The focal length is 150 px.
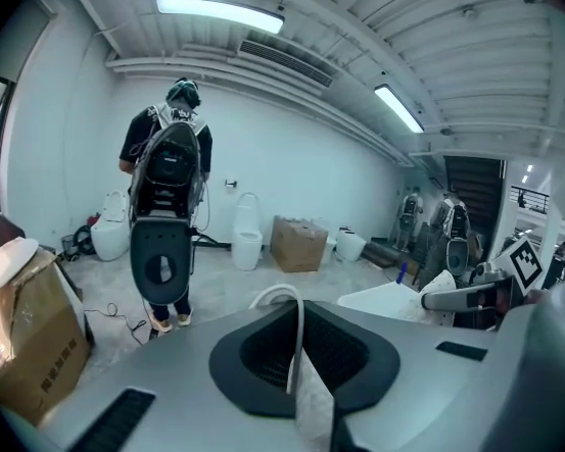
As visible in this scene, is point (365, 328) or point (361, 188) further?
point (361, 188)

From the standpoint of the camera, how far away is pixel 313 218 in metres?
2.86

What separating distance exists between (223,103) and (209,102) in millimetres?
201

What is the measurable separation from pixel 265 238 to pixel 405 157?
3.77 meters

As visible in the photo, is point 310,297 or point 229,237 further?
point 229,237

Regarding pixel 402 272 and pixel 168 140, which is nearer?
pixel 168 140

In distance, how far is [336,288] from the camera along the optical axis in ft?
6.28

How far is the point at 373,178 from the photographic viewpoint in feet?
10.57

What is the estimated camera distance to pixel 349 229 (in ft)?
11.02

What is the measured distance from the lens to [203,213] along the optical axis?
2.30 m

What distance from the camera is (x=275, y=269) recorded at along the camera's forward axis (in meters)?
2.18

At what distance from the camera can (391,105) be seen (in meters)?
1.43

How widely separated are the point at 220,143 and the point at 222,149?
99mm

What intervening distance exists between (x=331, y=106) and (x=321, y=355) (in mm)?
2879

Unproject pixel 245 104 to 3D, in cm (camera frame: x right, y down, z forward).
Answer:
(-60.2, -189.0, 203.6)

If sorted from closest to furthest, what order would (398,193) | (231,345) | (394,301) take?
(231,345), (394,301), (398,193)

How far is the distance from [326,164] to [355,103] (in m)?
1.23

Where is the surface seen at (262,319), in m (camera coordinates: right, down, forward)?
(-0.012, 0.054, 0.081)

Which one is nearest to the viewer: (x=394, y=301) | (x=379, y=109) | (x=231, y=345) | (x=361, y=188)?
(x=231, y=345)

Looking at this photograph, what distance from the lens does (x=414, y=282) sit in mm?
2078

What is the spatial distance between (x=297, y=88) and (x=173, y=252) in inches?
98.12

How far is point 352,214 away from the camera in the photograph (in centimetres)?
327.3

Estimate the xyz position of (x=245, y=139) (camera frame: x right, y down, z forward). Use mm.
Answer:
(-584, -1341, 2198)
